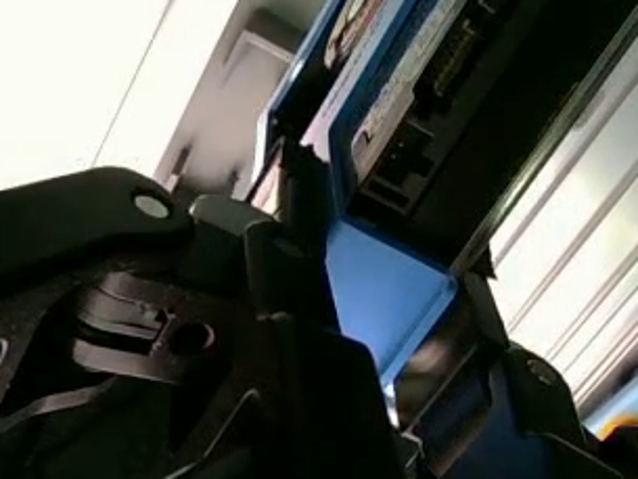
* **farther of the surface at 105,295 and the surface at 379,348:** the surface at 379,348
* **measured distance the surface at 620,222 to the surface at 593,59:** 44 cm
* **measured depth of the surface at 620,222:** 54 cm
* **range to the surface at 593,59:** 13 cm
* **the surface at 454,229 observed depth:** 14 cm
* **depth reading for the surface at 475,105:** 13 cm
